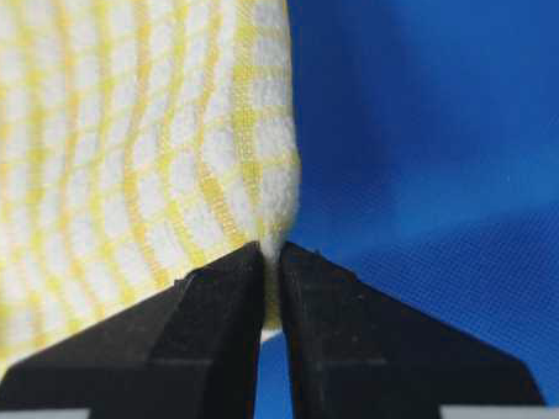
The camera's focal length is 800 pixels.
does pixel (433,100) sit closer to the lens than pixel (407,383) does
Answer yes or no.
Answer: No
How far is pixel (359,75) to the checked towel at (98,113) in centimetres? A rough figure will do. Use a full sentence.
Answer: The segment joining pixel (359,75) and the checked towel at (98,113) has a length of 7 centimeters.
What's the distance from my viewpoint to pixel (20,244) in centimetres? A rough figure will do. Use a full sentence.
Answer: Pixel (20,244) sits 23 centimeters from the camera.
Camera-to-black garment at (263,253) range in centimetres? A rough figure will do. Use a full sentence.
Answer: There isn't a black garment in this view.
